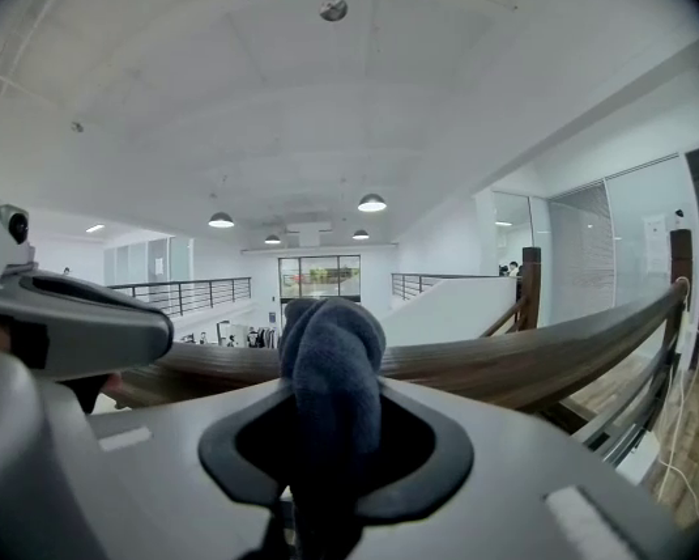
**Question:** Tell me how far it is between the point at (323,122) and the point at (233,261). Measure in metres. Leave out the unit.
**Answer:** 5.82

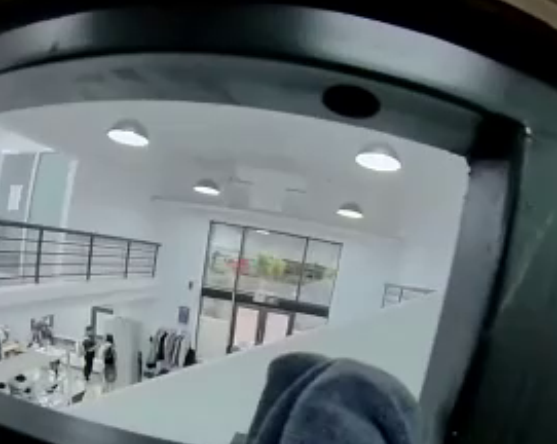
**Question:** Tell me how far it is between the point at (383,350) and the point at (383,272). Measure in metres. Leave out the unit.
**Answer:** 6.37

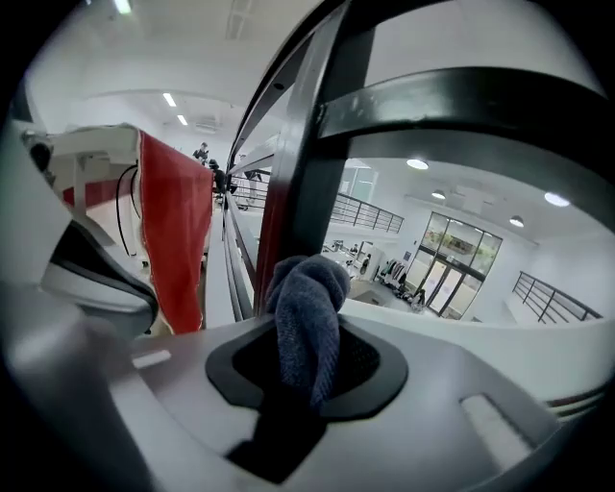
**Question:** Tell me how far it is between the point at (371,165) and the point at (430,226). Measure in metres. Leave out the unit.
**Answer:** 4.42

